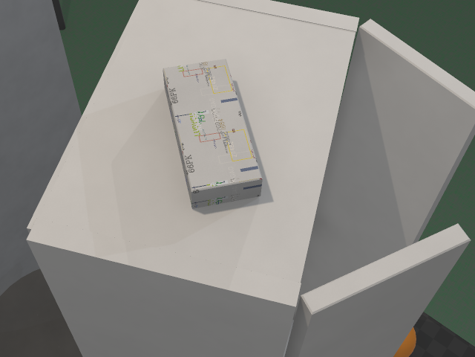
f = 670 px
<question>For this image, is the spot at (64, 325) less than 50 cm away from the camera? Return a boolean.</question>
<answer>False</answer>
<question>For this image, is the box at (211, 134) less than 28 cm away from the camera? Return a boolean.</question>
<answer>False</answer>
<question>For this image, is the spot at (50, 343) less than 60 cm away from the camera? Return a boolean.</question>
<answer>False</answer>
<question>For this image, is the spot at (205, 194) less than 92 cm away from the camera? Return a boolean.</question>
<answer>True</answer>
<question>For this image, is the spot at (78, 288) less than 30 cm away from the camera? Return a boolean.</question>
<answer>False</answer>
